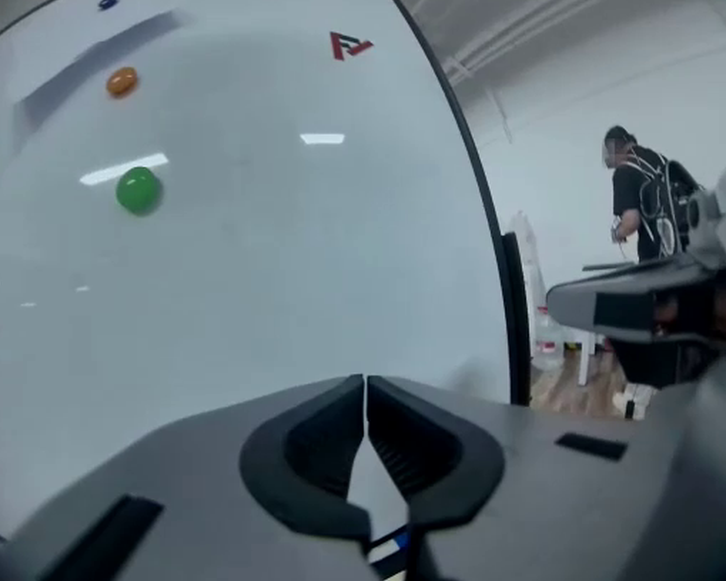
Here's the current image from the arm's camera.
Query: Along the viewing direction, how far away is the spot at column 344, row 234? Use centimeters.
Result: Close to 16.0 centimeters.
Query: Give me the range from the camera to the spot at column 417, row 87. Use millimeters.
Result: That's 197 millimeters.
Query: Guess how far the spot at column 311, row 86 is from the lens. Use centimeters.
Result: 14.4 centimeters, roughly.
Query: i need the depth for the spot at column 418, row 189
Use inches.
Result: 7.6 inches or so.
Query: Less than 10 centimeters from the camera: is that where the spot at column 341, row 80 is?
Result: no
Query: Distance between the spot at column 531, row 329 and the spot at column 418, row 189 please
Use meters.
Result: Roughly 2.180 meters in a straight line.
